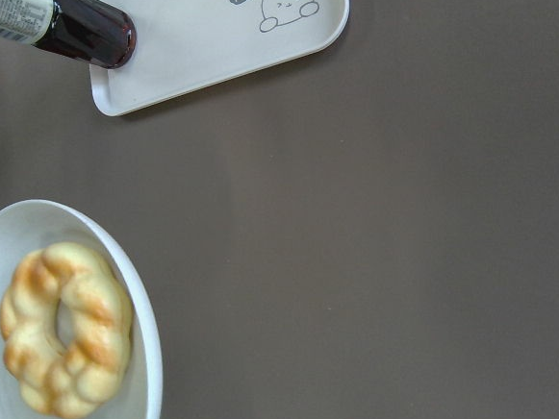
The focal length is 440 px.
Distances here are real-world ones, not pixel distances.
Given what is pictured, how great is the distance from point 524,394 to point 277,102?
29.9 cm

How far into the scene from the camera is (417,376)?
1.150 ft

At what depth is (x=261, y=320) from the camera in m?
0.417

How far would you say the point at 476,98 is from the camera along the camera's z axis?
0.323 m

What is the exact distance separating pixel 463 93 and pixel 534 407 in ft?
0.751

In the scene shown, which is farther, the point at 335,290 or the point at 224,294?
the point at 224,294

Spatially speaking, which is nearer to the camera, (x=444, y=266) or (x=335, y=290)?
(x=444, y=266)

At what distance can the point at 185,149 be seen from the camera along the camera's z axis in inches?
17.88

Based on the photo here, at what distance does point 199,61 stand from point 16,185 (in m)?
0.334

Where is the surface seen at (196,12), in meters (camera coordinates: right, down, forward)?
(-0.082, -0.197, 0.438)

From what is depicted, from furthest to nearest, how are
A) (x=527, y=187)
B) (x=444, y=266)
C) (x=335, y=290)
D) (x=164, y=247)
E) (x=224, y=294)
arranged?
(x=164, y=247) > (x=224, y=294) > (x=335, y=290) > (x=444, y=266) > (x=527, y=187)

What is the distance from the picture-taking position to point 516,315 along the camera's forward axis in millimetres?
317

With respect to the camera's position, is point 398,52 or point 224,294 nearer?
point 398,52

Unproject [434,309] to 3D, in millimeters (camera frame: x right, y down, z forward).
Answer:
(119, 77, 343)

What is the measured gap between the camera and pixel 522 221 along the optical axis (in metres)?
0.312

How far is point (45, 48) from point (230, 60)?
0.175 metres

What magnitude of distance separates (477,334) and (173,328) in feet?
0.964

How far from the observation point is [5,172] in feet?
1.990

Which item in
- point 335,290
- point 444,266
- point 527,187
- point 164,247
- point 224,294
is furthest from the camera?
point 164,247

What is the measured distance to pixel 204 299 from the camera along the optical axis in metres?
0.448

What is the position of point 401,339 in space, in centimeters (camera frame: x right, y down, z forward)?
(9.7, 10.3, 35.5)

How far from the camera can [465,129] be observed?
328 millimetres

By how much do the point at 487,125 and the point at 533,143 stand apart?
0.033 m
